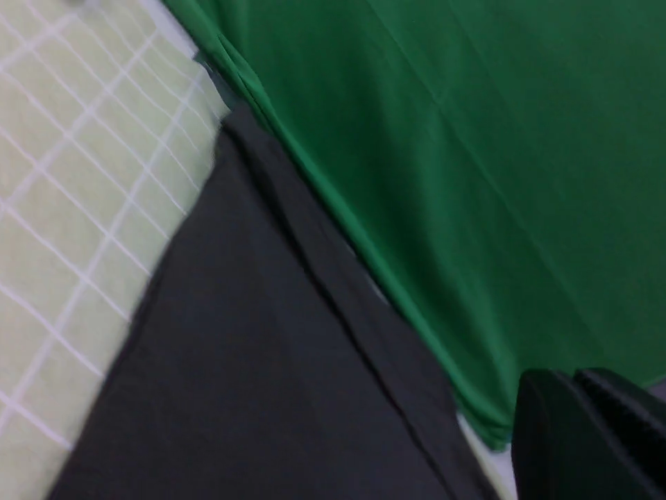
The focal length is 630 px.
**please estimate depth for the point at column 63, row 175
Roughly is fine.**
0.31 metres.

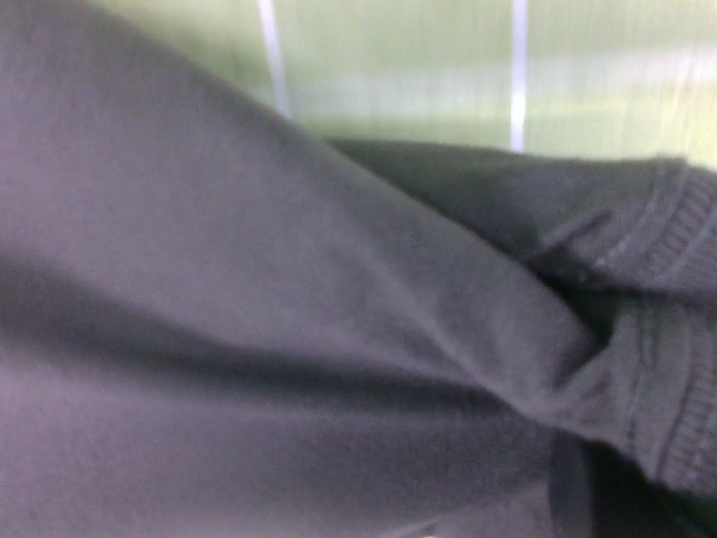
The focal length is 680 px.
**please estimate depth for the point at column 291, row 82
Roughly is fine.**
0.13 metres.

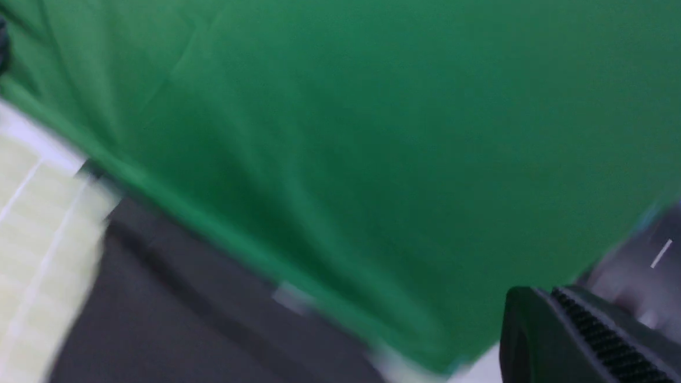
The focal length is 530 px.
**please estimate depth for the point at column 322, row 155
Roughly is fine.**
0.70 metres.

